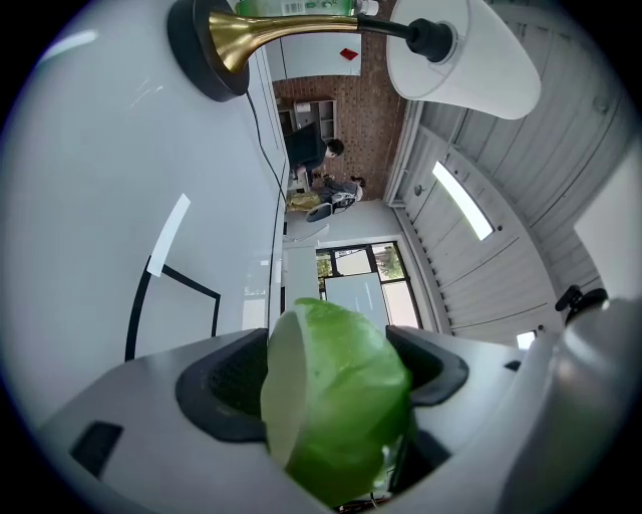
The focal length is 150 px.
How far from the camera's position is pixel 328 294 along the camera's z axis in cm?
224.3

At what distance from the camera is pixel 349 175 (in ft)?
9.656

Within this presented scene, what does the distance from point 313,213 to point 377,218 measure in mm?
1757

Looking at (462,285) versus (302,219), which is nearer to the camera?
(462,285)

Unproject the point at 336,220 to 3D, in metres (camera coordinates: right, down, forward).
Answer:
(0.279, -0.801, 3.334)

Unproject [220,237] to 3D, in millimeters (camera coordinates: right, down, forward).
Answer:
(-96, -17, 125)

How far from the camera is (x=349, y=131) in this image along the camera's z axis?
215.3 cm

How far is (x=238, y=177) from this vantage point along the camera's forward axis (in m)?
0.158

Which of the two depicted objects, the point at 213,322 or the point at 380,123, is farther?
the point at 380,123

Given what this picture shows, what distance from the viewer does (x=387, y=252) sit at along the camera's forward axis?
3.230 m

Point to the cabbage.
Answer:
(336, 402)

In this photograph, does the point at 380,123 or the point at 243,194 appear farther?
the point at 380,123

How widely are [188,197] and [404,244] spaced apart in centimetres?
341.1

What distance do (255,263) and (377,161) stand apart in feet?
10.978

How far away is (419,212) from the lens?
8.806 feet

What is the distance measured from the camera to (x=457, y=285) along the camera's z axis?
1.881 meters

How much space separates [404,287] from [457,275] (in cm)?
109.6

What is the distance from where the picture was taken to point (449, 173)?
55.38 inches
